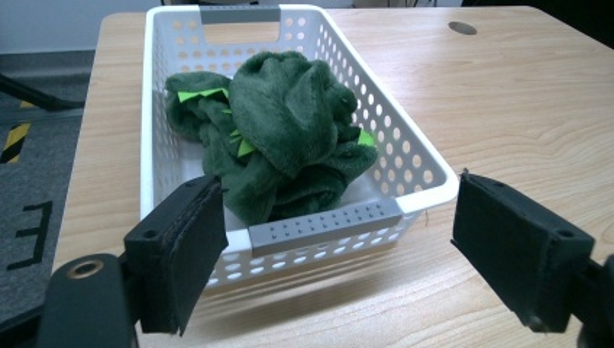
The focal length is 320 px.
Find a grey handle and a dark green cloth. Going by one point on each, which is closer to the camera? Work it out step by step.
Grey handle: pixel (287, 235), depth ≈ 14.9 cm
Dark green cloth: pixel (283, 116), depth ≈ 17.3 cm
Compare the depths: 14.9 < 17.3
Answer: grey handle
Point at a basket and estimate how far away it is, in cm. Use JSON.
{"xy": [410, 181], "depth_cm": 22.2}
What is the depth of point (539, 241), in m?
0.067
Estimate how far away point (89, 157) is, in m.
0.260
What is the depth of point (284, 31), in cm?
33.5
